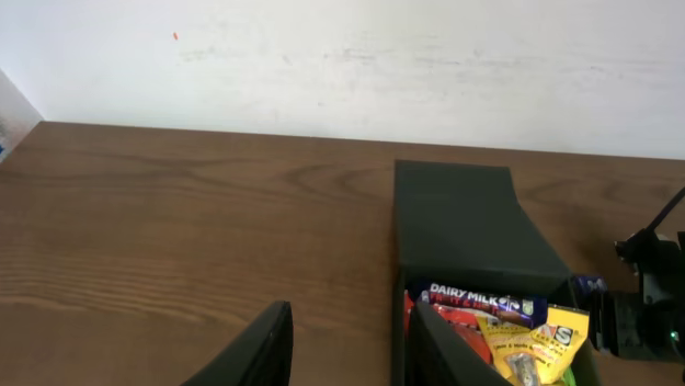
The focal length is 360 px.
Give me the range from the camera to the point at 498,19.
The estimated depth of the point at 498,19 from the camera is 509 mm.
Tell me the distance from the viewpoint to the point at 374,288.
The camera sees the point at 374,288 at a depth of 483 mm.
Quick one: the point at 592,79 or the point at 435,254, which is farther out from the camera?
Measured from the camera, the farther of the point at 435,254 and the point at 592,79 is the point at 592,79.
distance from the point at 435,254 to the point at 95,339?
As the crow flies, the point at 435,254 to the point at 95,339 is 437 mm.
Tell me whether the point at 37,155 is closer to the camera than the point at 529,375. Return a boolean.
False
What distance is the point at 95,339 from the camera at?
The camera is separated from the point at 95,339 by 447 mm.
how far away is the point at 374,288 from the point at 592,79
Measured in 3D, the distance from the point at 592,79 to the point at 374,288 is 479 mm.
